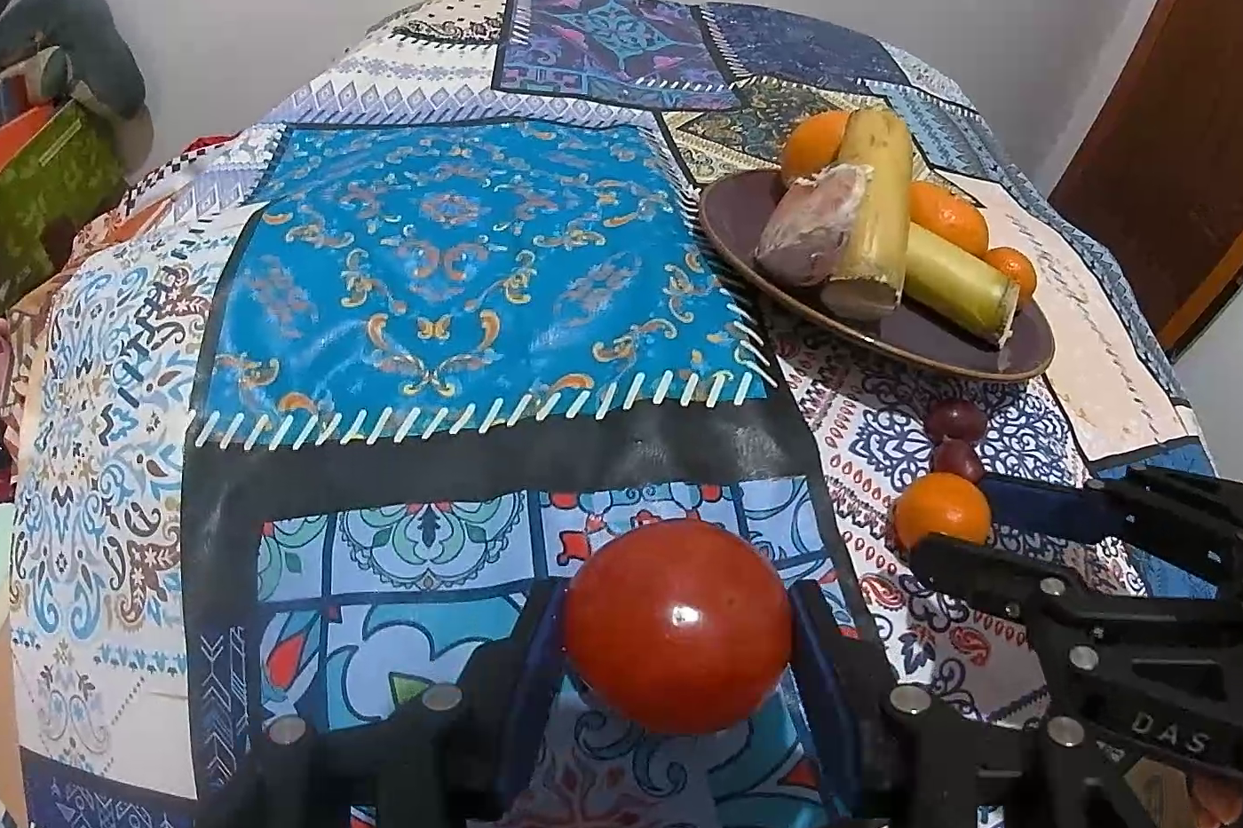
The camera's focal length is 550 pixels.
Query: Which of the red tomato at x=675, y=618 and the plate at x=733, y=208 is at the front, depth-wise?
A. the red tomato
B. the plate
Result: A.
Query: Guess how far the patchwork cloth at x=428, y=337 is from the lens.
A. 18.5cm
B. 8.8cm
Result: A.
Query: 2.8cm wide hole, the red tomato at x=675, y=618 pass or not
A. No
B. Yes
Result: A.
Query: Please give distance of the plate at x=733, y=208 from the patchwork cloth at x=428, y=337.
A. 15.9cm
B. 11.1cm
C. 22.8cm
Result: A.
